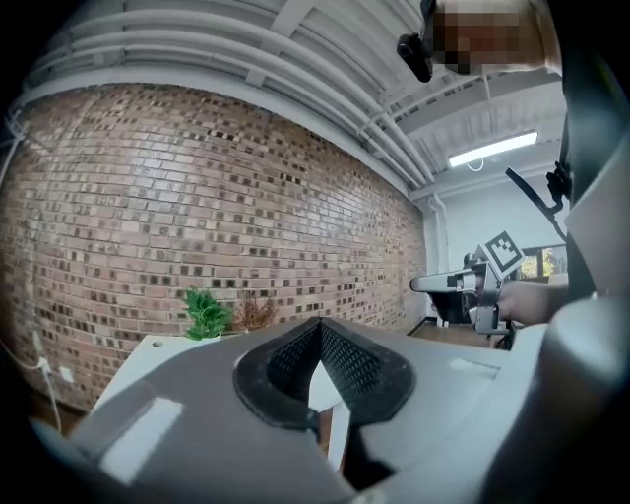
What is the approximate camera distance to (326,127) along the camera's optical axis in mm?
1278

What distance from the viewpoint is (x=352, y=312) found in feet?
4.06

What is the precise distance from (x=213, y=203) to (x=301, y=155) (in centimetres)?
77.2

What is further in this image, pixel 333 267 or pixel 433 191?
pixel 433 191

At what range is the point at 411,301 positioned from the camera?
205.3 cm

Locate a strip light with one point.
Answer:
(492, 148)

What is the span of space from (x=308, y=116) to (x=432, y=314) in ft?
12.48

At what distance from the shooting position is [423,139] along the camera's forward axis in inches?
63.57

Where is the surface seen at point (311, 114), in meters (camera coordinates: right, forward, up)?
(-0.050, 1.180, 1.343)

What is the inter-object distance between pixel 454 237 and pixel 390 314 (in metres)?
1.99

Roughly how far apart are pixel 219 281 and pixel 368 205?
152.2 centimetres

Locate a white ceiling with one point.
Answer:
(294, 59)

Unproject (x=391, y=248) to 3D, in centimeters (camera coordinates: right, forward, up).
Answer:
(93.8, 174.6, 0.5)

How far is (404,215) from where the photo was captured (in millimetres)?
2140

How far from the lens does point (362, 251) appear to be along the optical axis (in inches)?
54.70

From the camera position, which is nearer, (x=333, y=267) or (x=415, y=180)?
(x=333, y=267)

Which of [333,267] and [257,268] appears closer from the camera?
[257,268]

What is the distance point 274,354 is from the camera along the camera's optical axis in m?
0.06

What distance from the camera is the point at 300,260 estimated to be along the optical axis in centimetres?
98.9
